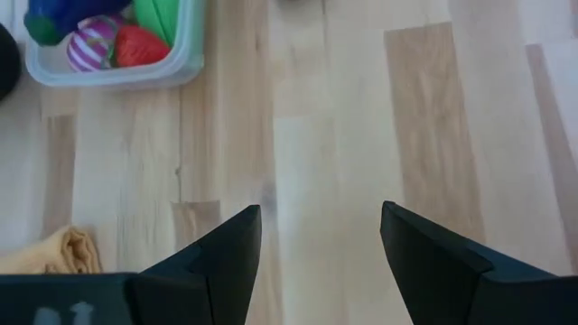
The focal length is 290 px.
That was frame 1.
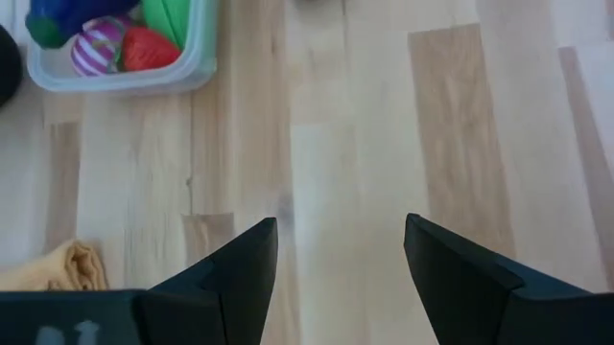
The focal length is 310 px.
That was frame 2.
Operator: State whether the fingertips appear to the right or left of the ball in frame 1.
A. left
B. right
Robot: B
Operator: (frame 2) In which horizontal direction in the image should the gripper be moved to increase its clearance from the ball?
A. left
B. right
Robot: B
